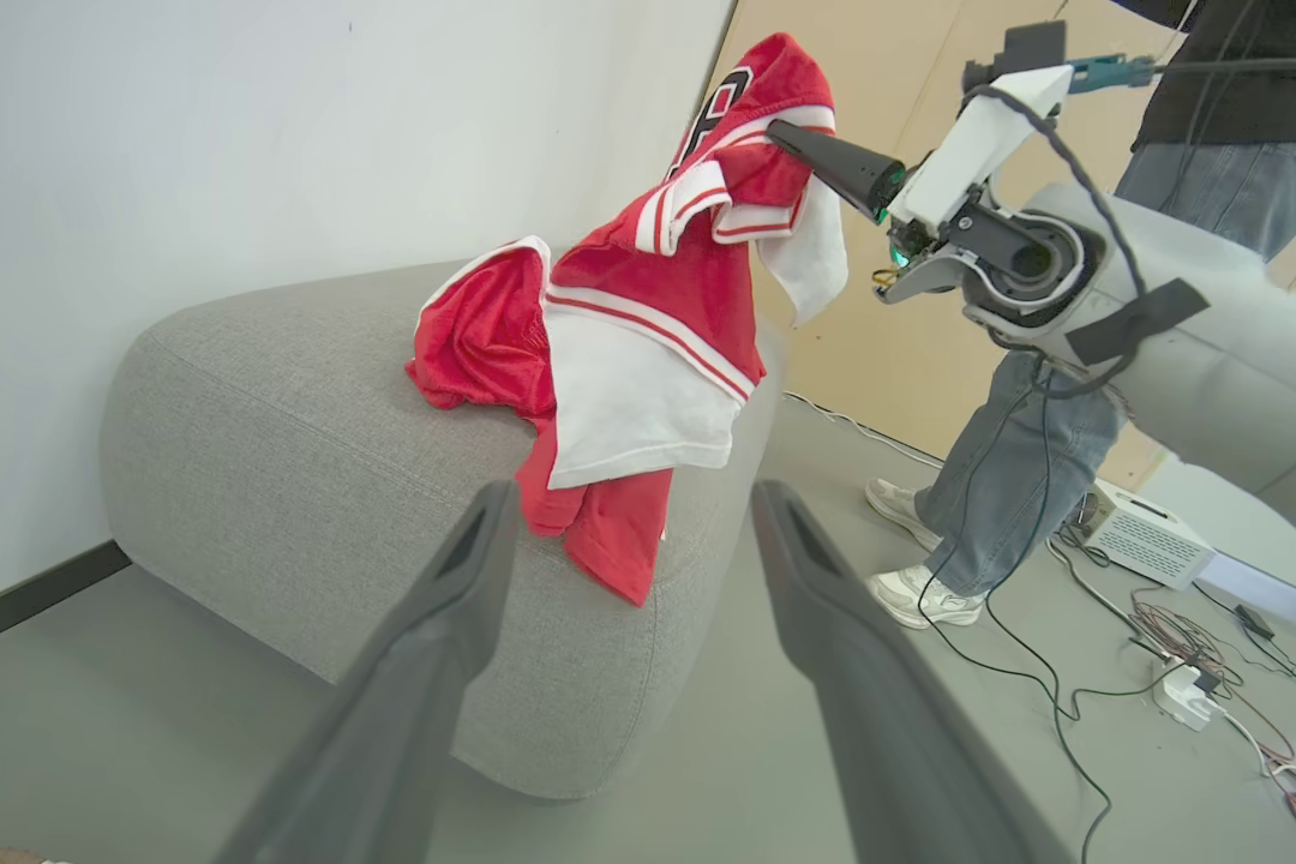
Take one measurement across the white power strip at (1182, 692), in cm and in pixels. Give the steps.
Physical size ≈ 10.2 cm
Edges: (1166, 675), (1209, 721)
Apparent size = √((1209 − 1166)² + (721 − 675)²) = 63 px
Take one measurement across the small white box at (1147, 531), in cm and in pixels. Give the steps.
Physical size ≈ 18.3 cm
Edges: (1129, 569), (1160, 507)
Apparent size = √((1160 − 1129)² + (569 − 507)²) = 69 px
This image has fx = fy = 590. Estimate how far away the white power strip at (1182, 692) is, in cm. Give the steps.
Distance from the camera = focal length × physical size ÷ apparent size = 590 × 10.2 ÷ 63 = 95.5 cm
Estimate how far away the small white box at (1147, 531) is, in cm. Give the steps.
Distance from the camera = focal length × physical size ÷ apparent size = 590 × 18.3 ÷ 69 = 156.5 cm
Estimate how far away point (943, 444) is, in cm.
169.5
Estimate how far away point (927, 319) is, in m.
1.579
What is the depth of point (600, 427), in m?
0.352
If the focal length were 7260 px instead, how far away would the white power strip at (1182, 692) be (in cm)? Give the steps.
Distance from the camera = focal length × physical size ÷ apparent size = 7260 × 10.2 ÷ 63 = 1175.4 cm
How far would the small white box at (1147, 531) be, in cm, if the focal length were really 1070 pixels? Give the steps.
Distance from the camera = focal length × physical size ÷ apparent size = 1070 × 18.3 ÷ 69 = 283.8 cm
